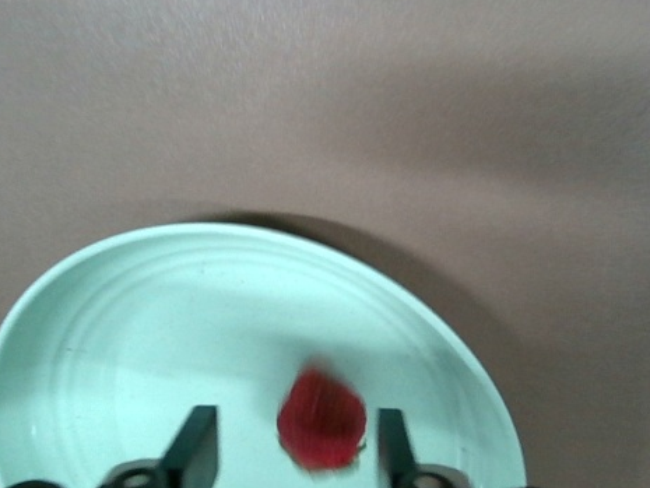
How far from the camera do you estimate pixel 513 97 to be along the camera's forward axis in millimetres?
160

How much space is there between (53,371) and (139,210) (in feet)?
0.241

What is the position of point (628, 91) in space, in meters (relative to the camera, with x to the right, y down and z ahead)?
(0.087, -0.044, 0.154)

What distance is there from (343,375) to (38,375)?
11.6 centimetres

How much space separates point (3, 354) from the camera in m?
0.191

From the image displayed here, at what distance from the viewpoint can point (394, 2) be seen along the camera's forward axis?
0.157 m

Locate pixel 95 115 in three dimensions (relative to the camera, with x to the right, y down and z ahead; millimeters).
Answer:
(-77, -43, 183)

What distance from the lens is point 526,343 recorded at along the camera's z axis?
0.184 metres

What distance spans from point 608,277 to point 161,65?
158 millimetres

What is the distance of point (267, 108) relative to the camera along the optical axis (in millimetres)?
173

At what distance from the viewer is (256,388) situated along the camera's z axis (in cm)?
20.2

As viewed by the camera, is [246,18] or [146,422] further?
[146,422]

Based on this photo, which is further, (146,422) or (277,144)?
(146,422)

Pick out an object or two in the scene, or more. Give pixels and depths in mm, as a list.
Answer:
- plate (116, 330): 202 mm
- blurred strawberry (323, 421): 159 mm

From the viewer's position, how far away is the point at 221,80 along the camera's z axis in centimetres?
17.2

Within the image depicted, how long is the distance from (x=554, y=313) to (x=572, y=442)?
5.2cm

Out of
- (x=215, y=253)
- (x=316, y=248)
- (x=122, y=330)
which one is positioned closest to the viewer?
(x=316, y=248)

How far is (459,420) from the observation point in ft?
0.614
